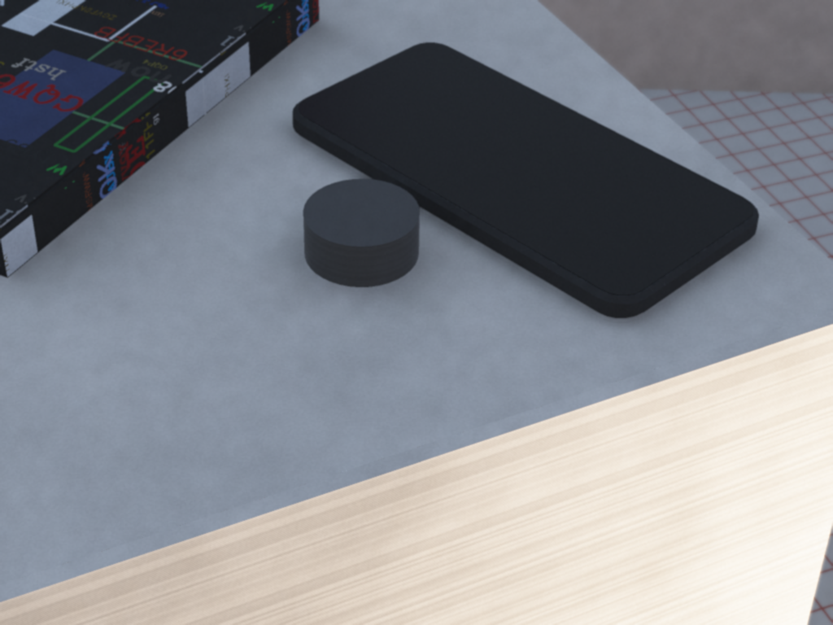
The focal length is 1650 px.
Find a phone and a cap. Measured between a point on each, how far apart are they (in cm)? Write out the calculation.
Phone: at (529, 177), depth ≈ 51.9 cm
Cap: at (361, 233), depth ≈ 48.2 cm
Difference across the image ≈ 5.5 cm
Depth difference = 51.9 - 48.2 = 3.7 cm
Total distance = sqrt(difference across the image^2 + depth difference^2) = sqrt(5.5^2 + 3.7^2) = 6.6 cm
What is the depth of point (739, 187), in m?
0.531
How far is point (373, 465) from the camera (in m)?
0.428
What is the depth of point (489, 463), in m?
0.442
